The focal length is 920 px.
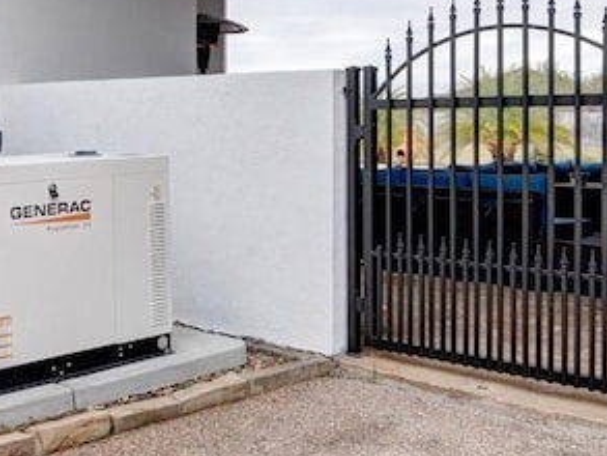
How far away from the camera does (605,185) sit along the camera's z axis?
394cm

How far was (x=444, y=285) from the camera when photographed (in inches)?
184

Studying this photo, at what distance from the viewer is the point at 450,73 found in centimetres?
448

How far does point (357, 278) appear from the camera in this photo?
16.2 ft

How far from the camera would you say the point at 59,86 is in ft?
20.6

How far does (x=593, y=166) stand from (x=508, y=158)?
6.99ft

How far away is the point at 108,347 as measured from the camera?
4523 mm

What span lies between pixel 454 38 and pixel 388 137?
2.00ft

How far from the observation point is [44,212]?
13.8 feet

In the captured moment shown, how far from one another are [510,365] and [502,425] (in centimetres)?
45

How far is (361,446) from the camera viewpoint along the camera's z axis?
3900 mm

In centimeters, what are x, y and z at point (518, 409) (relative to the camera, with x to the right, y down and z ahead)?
(96, 80, 418)

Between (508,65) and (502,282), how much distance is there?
1033 mm

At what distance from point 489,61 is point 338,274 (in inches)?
54.1

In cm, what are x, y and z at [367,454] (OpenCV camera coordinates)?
(26, 90, 380)

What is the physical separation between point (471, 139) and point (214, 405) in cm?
187

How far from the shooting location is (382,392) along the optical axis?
457cm

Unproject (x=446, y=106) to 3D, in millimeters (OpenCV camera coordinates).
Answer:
(705, -598, 4507)
